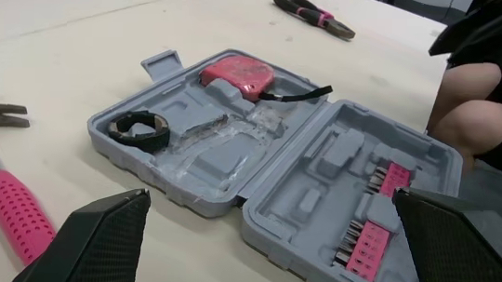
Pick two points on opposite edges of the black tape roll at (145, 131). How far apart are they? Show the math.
Real size ~ 4.6 cm
Edge pixels: (112, 120), (168, 139)
Apparent size = sqrt((168 - 112)**2 + (139 - 120)**2) = 59 px
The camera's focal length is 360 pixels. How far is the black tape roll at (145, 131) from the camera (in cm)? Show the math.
Distance = focal length * real size / apparent size = 360 * 4.6 / 59 = 28.1 cm
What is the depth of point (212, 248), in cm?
21.8
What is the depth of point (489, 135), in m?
0.786
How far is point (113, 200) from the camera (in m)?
0.084
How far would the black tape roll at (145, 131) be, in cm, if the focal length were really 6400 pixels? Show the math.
Distance = focal length * real size / apparent size = 6400 * 4.6 / 59 = 499.0 cm
